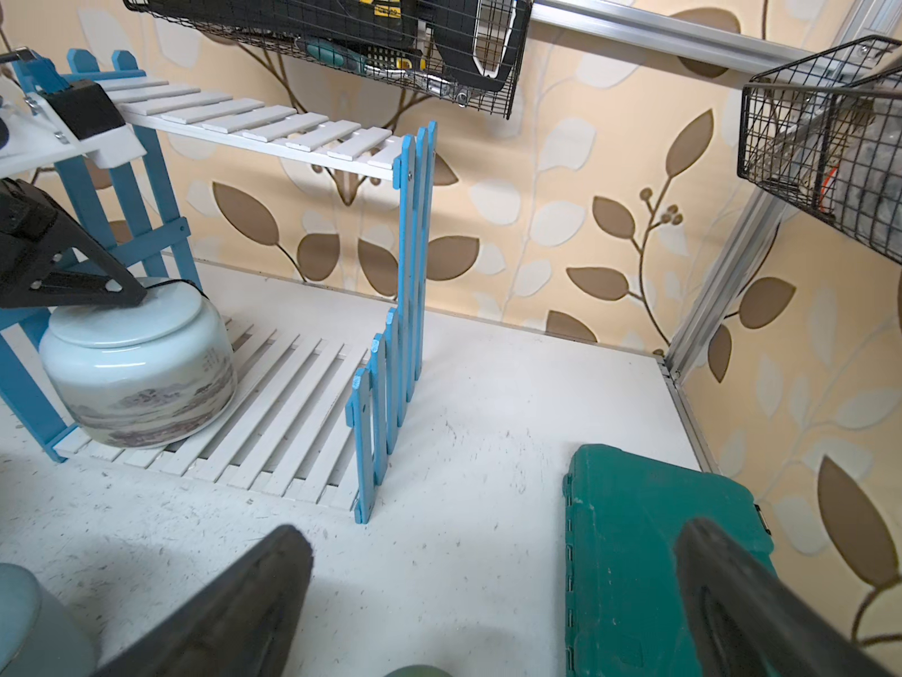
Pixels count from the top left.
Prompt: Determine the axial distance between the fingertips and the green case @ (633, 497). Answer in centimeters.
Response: 20.1cm

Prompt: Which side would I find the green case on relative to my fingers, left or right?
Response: right

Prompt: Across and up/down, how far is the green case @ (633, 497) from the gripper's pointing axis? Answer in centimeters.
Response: right by 14.0cm and down by 21.1cm

